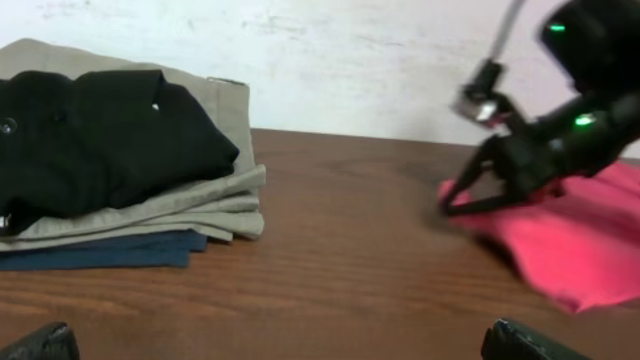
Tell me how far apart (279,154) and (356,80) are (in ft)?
0.505

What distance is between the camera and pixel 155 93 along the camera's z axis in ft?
1.306

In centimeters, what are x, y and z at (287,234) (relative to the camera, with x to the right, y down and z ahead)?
(-3.2, 5.3, 41.1)

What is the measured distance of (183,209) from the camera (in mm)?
355

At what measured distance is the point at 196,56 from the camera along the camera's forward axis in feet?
1.791

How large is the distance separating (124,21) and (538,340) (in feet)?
1.826

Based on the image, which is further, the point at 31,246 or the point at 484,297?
the point at 484,297

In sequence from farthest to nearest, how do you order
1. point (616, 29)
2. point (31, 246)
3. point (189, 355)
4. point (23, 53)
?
point (23, 53)
point (616, 29)
point (31, 246)
point (189, 355)

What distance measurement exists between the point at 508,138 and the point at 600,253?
19.8cm

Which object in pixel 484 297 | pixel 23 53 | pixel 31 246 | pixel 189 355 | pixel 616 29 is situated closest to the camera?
pixel 189 355

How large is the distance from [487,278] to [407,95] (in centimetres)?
30.8

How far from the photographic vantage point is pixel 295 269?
1.219ft

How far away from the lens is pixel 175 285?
1.072 feet

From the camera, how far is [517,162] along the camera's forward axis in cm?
36.4

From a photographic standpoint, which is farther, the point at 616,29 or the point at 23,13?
the point at 23,13

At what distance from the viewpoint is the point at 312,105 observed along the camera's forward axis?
613mm

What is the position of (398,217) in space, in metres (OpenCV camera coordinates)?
(0.084, 0.041, 0.475)

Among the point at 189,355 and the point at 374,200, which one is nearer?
the point at 189,355

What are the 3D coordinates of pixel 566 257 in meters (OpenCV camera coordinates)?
(0.248, 0.079, 0.453)

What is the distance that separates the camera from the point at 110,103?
358mm

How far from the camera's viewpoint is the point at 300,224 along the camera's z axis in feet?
1.413

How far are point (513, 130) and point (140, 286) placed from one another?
0.334m

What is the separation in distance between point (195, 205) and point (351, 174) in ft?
0.779
